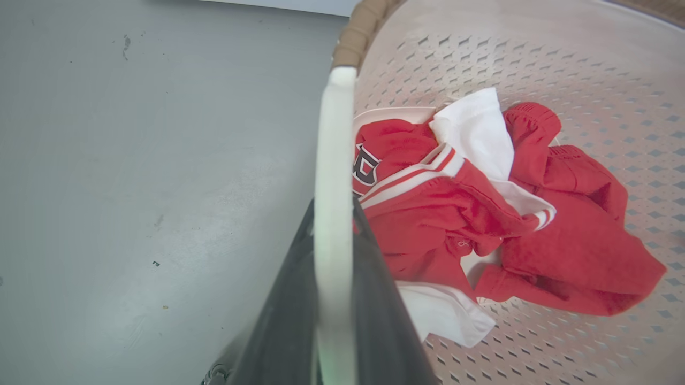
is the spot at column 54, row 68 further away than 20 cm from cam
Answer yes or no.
yes
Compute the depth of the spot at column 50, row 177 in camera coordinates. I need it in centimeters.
~40.5 cm
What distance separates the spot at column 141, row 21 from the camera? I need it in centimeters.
~43.9 cm
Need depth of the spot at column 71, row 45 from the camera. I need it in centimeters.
~42.3 cm
